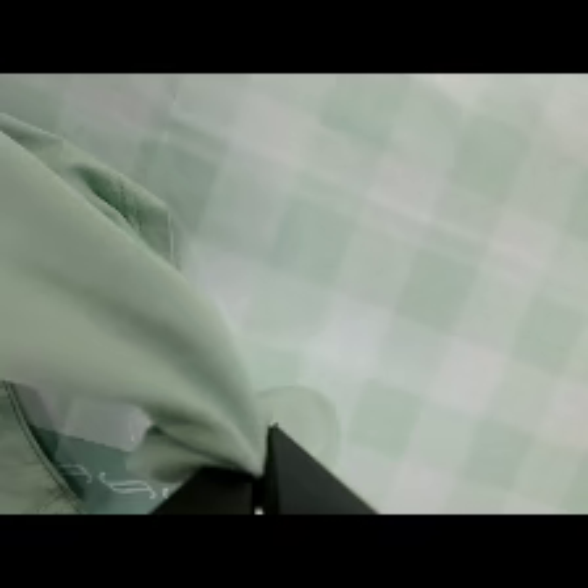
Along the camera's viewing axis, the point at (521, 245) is 35 cm out.
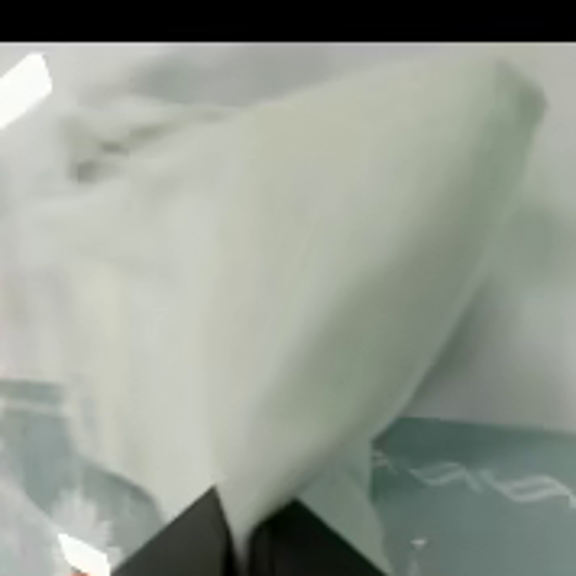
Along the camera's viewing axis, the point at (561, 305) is 21 cm out.
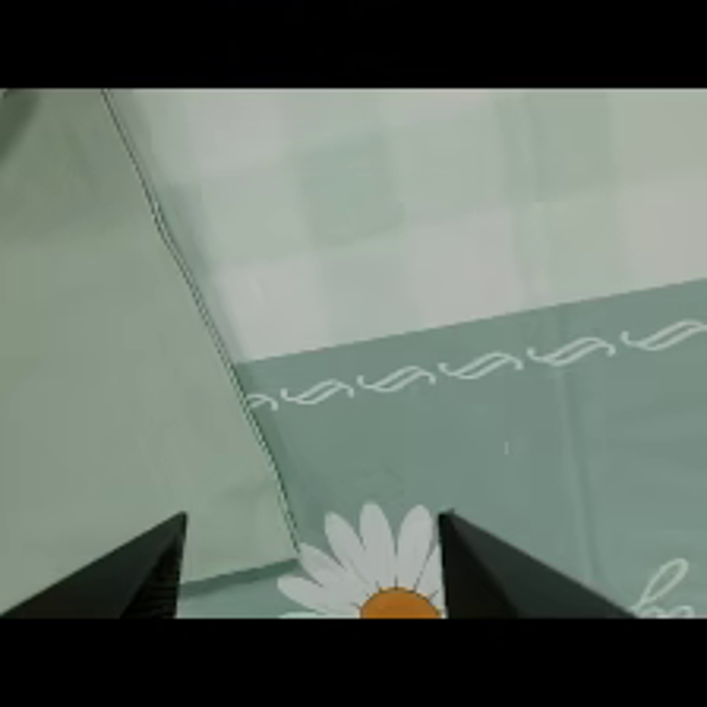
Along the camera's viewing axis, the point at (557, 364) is 29 cm out.
